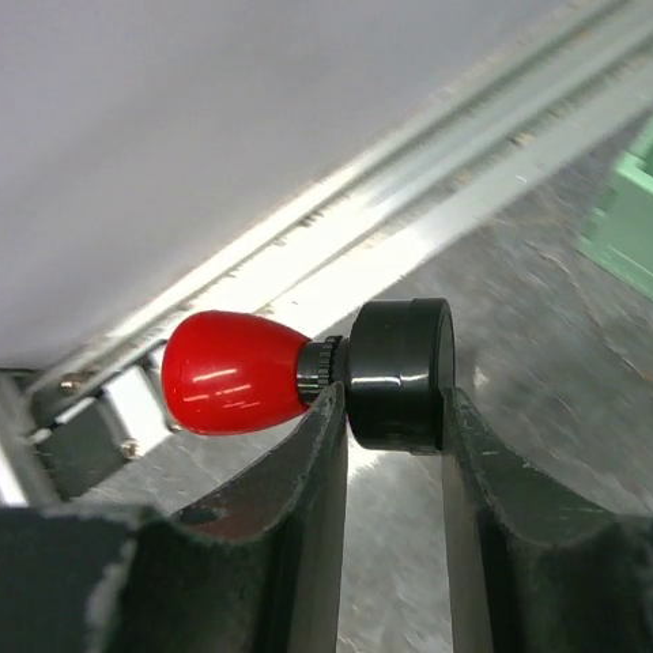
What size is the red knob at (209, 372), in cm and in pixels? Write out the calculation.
Physical size ≈ 3.5 cm
Endpoints: (162, 371), (295, 376)
Size in pixels = √((295 − 162)² + (376 − 371)²) = 133 px
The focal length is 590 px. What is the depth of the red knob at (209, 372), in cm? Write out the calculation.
Distance = focal length × physical size / size in pixels = 590 × 3.5 / 133 = 15.5 cm
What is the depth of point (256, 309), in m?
0.29
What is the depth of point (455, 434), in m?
0.11
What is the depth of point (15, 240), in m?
0.23
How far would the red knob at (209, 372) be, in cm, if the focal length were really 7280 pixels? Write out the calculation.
Distance = focal length × physical size / size in pixels = 7280 × 3.5 / 133 = 191.6 cm
